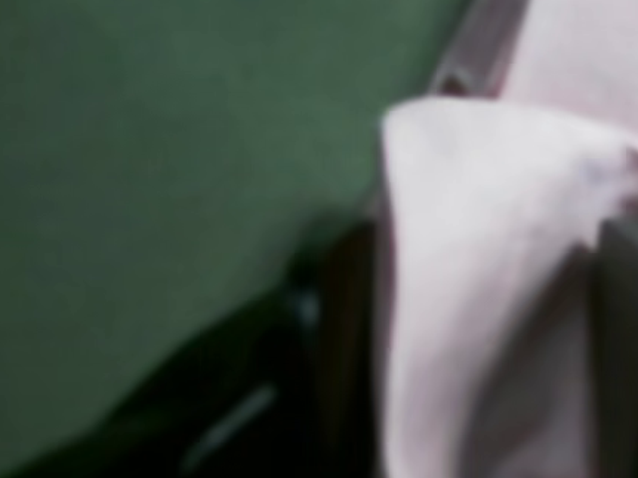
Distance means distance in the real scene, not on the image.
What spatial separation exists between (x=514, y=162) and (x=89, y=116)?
64 mm

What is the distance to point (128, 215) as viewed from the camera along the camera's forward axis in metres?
0.131

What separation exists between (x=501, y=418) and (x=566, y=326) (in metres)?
0.016

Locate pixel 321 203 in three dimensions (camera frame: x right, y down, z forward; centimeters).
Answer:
(0.1, -0.5, 13.1)

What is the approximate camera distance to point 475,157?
114 mm

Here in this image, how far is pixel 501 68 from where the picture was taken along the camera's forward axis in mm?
125

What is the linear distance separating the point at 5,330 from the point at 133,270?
2.0 cm

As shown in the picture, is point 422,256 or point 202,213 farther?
point 202,213

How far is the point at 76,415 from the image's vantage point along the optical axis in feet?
0.414

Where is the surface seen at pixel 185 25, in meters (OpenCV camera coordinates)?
(-0.019, -0.032, 0.136)

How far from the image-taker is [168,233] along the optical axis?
0.427ft

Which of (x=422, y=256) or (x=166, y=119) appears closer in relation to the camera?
(x=422, y=256)

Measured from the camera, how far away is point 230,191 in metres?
0.131

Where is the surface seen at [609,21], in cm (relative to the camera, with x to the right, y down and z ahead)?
(4.5, -3.4, 12.1)

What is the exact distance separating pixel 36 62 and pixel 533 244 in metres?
0.079

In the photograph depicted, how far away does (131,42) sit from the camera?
135 millimetres

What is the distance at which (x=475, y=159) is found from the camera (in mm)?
114

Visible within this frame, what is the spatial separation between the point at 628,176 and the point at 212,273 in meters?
0.065

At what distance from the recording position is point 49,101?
13.4 centimetres

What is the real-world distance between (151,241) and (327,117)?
3.3 cm
